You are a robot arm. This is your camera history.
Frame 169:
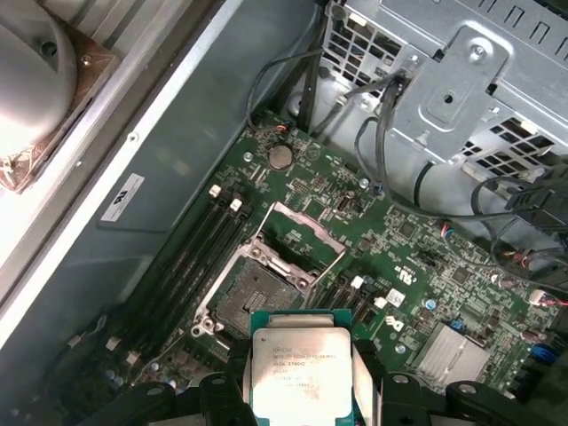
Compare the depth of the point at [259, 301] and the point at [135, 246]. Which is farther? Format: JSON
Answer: {"result": "point at [259, 301]"}
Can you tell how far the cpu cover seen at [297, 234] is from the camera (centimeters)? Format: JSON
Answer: {"result_cm": 29.8}
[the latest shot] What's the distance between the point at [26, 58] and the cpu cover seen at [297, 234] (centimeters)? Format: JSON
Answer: {"result_cm": 25.7}
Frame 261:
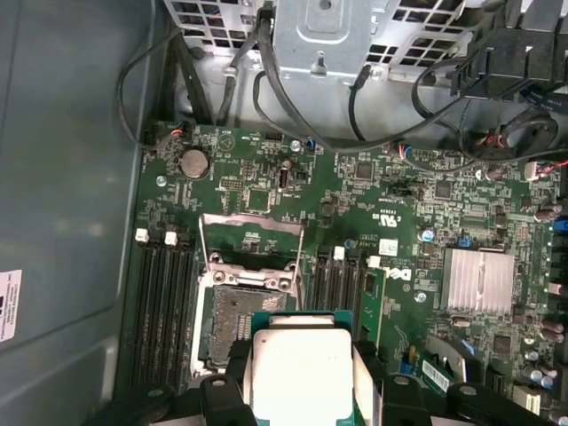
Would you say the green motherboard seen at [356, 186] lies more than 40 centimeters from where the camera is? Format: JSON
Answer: {"result": false}
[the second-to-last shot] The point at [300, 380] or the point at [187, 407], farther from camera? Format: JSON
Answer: {"result": "point at [300, 380]"}
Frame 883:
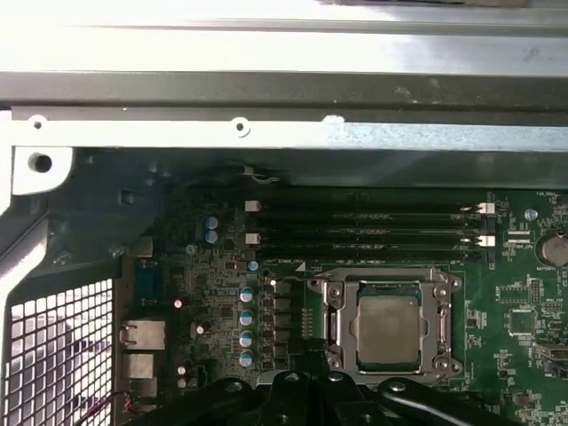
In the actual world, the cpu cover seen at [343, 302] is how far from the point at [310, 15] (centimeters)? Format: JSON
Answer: {"result_cm": 21.3}
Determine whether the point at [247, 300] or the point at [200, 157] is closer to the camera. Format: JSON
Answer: {"result": "point at [200, 157]"}
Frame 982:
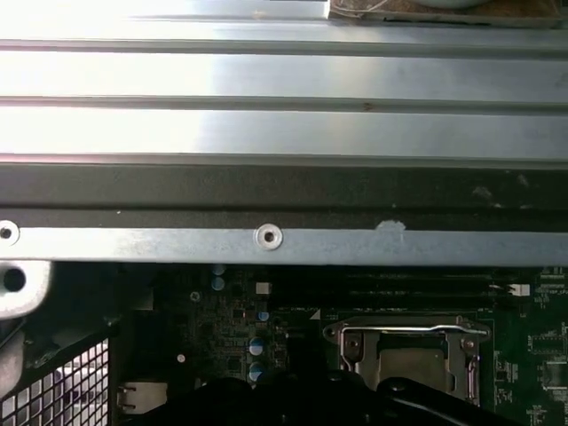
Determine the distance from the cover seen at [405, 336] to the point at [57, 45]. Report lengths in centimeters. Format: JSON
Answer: {"result_cm": 30.0}
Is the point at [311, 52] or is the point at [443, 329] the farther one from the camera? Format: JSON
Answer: {"result": "point at [311, 52]"}
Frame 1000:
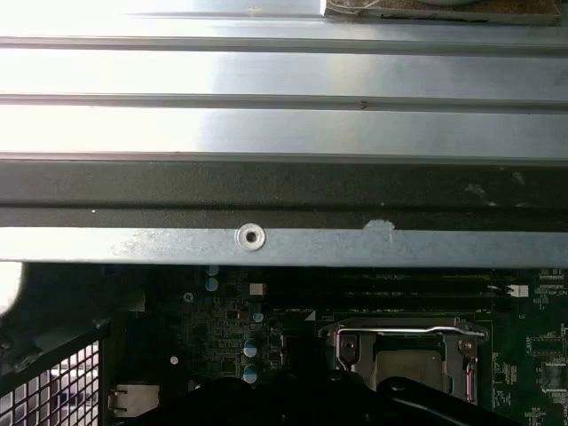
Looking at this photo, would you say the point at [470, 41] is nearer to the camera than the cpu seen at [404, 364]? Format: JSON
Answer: {"result": false}
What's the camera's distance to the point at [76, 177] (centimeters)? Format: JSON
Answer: {"result_cm": 6.2}
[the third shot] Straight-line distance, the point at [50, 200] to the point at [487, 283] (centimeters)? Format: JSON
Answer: {"result_cm": 25.0}
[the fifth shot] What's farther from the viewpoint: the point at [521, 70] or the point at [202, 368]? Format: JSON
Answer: {"result": "point at [521, 70]"}
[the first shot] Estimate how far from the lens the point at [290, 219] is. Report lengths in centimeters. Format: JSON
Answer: {"result_cm": 29.8}
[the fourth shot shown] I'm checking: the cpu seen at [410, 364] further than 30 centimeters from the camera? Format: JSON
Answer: {"result": false}
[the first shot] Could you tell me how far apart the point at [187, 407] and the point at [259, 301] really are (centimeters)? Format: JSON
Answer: {"result_cm": 19.0}
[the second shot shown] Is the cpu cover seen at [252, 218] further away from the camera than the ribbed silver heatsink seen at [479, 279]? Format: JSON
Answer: {"result": false}
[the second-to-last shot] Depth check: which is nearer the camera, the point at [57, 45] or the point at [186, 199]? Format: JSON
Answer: {"result": "point at [186, 199]"}
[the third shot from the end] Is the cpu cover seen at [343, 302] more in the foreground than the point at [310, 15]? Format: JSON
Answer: {"result": true}
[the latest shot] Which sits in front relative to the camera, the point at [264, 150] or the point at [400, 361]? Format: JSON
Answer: {"result": "point at [400, 361]"}
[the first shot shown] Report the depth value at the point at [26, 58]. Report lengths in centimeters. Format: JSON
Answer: {"result_cm": 27.5}
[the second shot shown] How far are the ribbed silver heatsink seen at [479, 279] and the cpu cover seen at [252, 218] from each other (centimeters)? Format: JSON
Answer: {"result_cm": 16.5}
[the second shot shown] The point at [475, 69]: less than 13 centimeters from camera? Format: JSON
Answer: {"result": false}
